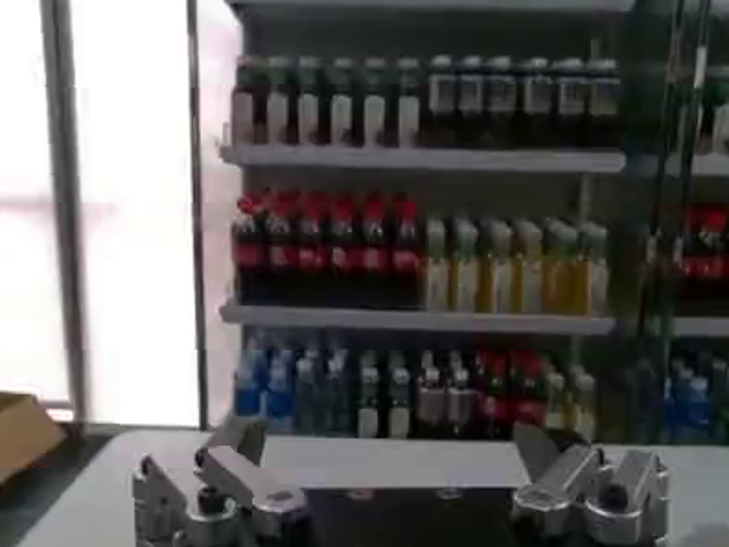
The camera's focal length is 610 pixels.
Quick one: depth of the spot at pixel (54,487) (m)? Approximately 1.898 m.
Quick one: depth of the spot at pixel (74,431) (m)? Approximately 2.125 m.
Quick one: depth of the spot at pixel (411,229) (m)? Approximately 1.370 m.
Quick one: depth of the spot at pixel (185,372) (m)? Approximately 2.100 m.
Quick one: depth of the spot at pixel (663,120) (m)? Approximately 1.180 m.
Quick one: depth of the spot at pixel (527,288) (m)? Approximately 1.376 m.
